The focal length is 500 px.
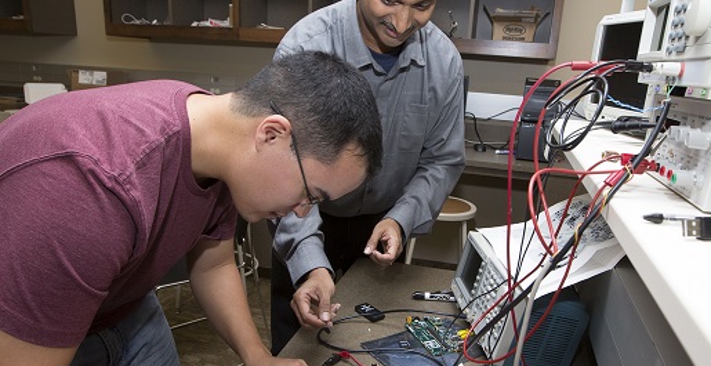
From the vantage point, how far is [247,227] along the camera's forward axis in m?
2.15

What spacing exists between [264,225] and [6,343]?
7.34ft

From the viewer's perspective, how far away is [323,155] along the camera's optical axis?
75 centimetres

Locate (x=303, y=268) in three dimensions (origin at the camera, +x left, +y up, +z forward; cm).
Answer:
(12, -19, 113)

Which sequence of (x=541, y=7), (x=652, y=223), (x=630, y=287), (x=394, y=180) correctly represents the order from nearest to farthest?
1. (x=652, y=223)
2. (x=630, y=287)
3. (x=394, y=180)
4. (x=541, y=7)

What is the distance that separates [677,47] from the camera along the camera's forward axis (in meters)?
0.69

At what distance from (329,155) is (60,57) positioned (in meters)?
3.87

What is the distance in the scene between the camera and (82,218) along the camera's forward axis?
0.60 meters

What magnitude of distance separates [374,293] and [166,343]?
0.50 metres

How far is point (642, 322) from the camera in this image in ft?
2.19

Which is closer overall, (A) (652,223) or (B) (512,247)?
(A) (652,223)

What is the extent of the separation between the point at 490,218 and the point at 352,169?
2.33 m

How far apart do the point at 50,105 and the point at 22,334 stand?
1.06 feet

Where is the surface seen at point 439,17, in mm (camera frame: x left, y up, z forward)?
(-489, 954, 2884)

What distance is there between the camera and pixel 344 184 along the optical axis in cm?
80

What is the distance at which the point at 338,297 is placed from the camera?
1.21 metres

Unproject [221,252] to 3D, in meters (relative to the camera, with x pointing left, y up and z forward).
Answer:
(0.29, -0.15, 1.09)

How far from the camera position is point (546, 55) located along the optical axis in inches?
98.4

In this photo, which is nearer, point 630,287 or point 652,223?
point 652,223

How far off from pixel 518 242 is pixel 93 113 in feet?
2.64

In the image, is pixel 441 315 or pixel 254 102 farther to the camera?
pixel 441 315

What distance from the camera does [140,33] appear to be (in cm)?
310

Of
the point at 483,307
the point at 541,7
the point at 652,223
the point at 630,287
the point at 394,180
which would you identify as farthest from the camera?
the point at 541,7
